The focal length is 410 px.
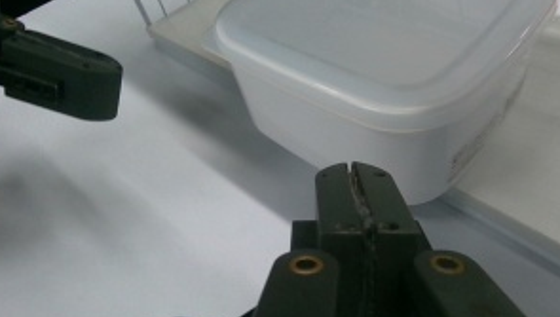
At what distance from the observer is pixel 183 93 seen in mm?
295

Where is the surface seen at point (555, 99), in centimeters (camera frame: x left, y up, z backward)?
(-14.1, 3.0, -20.0)

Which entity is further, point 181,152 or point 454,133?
point 181,152

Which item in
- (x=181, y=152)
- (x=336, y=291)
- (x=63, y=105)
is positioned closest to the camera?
(x=336, y=291)

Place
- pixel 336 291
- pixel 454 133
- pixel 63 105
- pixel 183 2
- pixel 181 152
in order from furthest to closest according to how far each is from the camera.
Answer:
1. pixel 183 2
2. pixel 181 152
3. pixel 63 105
4. pixel 454 133
5. pixel 336 291

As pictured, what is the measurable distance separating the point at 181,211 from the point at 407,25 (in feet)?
0.482

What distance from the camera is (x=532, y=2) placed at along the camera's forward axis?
16.1cm

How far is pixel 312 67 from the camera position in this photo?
15.3cm

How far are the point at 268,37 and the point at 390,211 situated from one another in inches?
4.43

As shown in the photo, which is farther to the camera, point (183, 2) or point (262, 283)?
point (183, 2)

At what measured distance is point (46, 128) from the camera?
0.988 feet

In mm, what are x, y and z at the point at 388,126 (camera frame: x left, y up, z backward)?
(-37, 11, -138)

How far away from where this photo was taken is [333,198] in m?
0.092

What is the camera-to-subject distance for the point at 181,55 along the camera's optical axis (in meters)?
0.318

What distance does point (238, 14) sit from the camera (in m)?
0.188

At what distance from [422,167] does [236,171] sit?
0.114 m

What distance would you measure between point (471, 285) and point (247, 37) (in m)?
0.140

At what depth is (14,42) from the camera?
0.546 feet

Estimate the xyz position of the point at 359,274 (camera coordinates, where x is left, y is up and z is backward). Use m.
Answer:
(-0.016, -0.023, -0.078)

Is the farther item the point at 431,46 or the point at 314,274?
the point at 431,46

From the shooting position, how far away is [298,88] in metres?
0.156

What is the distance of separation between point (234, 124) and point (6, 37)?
0.123 metres

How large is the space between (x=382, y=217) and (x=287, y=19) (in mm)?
124
